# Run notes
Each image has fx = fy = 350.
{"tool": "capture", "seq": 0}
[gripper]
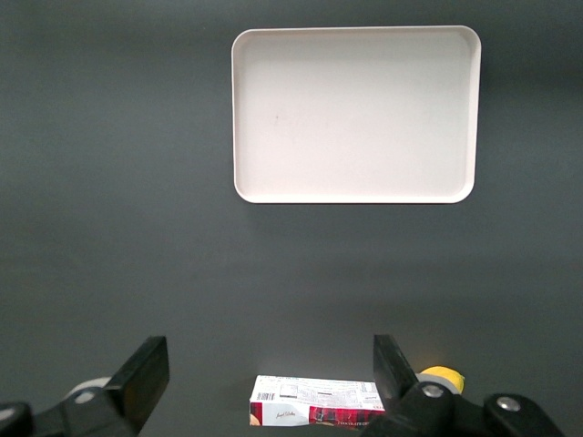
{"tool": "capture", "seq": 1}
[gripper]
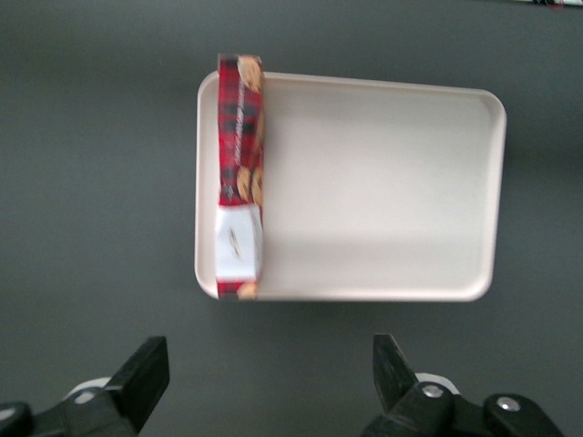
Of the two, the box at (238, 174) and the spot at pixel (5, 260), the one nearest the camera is the box at (238, 174).
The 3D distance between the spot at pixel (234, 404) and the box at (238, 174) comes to 29.4 cm.
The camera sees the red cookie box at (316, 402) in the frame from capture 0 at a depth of 53.6 cm.
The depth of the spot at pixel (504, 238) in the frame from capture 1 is 44.8 cm.
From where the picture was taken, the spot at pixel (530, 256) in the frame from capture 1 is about 45.6 cm away.
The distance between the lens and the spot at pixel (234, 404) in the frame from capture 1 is 44.3 cm.
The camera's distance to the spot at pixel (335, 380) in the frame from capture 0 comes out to 60.7 cm.
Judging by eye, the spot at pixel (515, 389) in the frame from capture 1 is 47.1 cm from the camera.
